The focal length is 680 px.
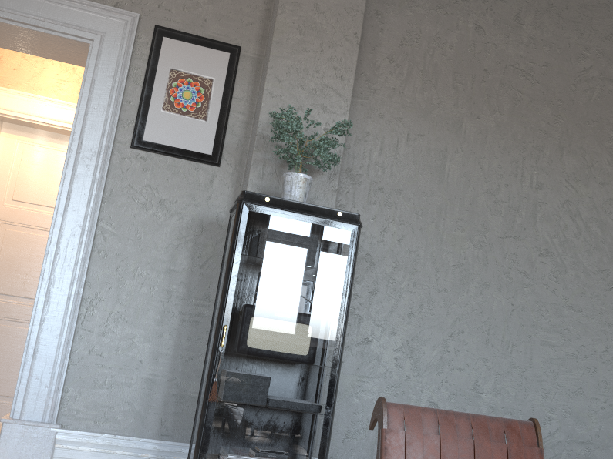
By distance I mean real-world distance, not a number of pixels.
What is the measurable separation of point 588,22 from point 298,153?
2248 millimetres

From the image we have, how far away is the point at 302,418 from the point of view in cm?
291

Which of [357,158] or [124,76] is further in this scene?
[357,158]

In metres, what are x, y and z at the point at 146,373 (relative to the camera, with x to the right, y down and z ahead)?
(-0.79, 0.71, 3.38)

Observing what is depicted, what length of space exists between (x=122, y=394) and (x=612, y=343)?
111 inches

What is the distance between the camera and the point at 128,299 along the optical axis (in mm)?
3412

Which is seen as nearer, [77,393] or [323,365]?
[323,365]

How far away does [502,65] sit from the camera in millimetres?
4097

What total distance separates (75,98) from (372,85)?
2541 millimetres

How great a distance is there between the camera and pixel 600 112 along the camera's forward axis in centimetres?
422

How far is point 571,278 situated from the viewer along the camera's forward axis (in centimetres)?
401

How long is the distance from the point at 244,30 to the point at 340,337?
70.8 inches

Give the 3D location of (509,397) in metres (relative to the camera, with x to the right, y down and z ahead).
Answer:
(1.15, 0.95, 3.81)

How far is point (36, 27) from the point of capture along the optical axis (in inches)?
138

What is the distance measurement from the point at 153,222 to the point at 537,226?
2206mm

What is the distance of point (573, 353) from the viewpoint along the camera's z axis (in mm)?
3938

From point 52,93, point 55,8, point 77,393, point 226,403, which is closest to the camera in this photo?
point 226,403

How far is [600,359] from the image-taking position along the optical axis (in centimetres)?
398

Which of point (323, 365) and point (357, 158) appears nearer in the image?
point (323, 365)

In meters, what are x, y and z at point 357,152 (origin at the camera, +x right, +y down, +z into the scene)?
(0.28, -0.43, 3.80)

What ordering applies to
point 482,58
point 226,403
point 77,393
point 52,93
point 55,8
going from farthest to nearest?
point 52,93 > point 482,58 > point 55,8 > point 77,393 > point 226,403

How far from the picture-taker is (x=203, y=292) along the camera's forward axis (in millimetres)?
3502

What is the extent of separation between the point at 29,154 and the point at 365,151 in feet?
9.38
